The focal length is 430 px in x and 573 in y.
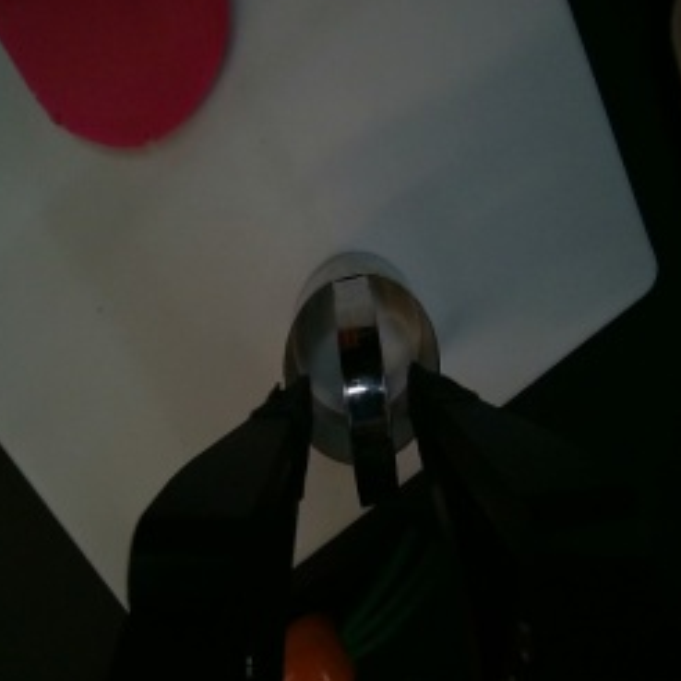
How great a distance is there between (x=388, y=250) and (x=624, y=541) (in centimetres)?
14.7

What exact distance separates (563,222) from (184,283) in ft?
0.595

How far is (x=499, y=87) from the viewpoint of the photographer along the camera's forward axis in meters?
0.192

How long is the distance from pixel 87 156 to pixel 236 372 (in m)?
0.102

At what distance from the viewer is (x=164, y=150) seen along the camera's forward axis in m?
0.197

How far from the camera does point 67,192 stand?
201 millimetres

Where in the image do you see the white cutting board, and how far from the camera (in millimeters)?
(397, 184), 200 millimeters

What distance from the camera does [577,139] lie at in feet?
0.644

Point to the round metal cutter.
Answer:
[364,355]

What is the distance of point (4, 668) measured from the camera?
9.75 inches

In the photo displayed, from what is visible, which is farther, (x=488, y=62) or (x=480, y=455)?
(x=488, y=62)

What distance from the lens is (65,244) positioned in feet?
0.673

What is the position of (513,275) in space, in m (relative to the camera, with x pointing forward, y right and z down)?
(0.207, 0.082, -0.023)

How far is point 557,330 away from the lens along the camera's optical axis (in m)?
0.213

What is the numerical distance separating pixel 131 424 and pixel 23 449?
0.060 metres

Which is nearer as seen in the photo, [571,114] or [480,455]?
[480,455]

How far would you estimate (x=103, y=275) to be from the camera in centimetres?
20.8

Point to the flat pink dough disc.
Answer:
(114, 45)

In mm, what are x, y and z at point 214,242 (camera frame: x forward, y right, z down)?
(205, -60, -35)
